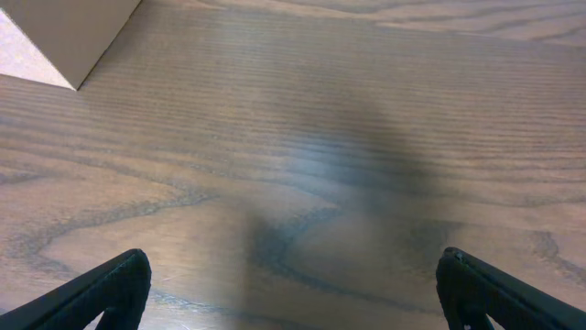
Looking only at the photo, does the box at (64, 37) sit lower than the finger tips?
No
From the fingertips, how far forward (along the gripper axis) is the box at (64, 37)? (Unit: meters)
About 0.15 meters
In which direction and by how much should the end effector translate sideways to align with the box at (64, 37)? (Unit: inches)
Left: 6 inches
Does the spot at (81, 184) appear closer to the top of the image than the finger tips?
Yes
